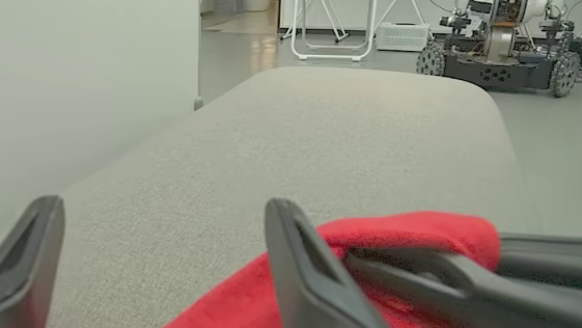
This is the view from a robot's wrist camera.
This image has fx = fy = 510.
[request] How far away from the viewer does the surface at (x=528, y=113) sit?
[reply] 249.4 cm
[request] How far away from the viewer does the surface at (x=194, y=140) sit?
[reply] 70.5 cm
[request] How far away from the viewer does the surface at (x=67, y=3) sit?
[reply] 87.0 cm
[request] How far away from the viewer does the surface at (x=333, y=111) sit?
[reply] 85.8 cm
